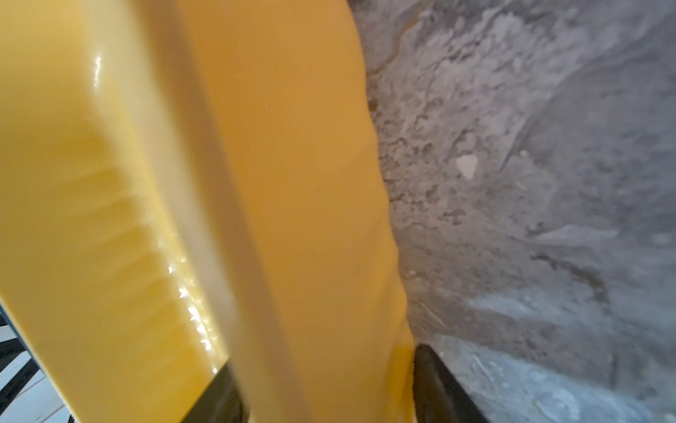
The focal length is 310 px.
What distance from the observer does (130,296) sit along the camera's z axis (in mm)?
166

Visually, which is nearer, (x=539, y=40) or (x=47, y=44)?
(x=539, y=40)

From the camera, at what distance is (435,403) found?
0.255ft

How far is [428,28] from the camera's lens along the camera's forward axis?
6.9cm

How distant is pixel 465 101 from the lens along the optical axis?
0.232 feet

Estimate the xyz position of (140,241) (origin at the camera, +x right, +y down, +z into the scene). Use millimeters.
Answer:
(-106, 14, 168)

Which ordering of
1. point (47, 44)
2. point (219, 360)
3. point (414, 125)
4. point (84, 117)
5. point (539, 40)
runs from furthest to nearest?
1. point (219, 360)
2. point (84, 117)
3. point (47, 44)
4. point (414, 125)
5. point (539, 40)

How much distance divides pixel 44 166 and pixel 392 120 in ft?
0.49

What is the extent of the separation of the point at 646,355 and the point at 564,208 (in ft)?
0.12

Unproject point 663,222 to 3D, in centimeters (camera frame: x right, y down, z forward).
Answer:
(6.4, 0.2, 6.1)

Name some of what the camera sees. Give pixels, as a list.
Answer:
- yellow box (292,156)

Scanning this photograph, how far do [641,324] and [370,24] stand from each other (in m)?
0.09

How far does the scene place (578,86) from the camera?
0.194ft

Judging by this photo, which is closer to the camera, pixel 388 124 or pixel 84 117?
pixel 388 124

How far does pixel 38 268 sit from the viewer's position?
13.9 cm

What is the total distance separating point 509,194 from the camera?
7.4cm

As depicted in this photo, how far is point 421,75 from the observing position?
7.4 cm

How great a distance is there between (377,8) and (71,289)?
0.570ft
